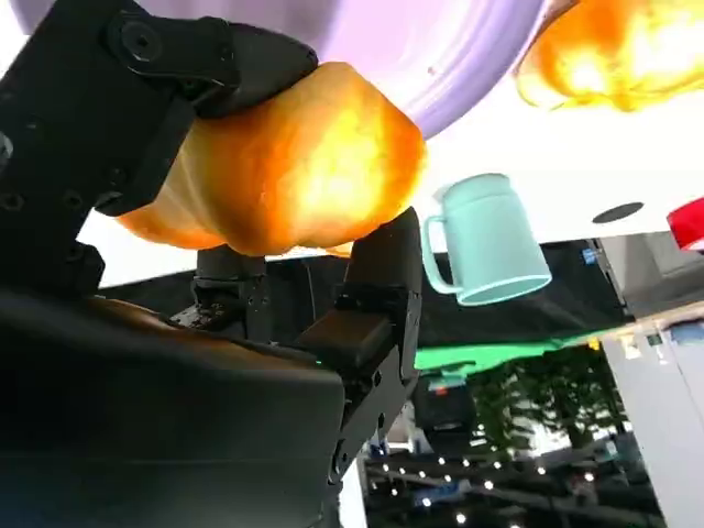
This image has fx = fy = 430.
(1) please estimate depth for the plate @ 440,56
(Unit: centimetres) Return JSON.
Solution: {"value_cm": 21.6}
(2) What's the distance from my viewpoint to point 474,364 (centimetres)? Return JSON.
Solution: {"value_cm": 105.5}
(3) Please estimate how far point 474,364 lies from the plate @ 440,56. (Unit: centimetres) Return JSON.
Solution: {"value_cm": 94.1}
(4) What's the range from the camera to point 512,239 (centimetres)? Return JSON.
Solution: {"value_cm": 33.8}
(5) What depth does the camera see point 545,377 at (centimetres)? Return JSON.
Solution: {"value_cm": 377.5}
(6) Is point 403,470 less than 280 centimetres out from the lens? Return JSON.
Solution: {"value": false}
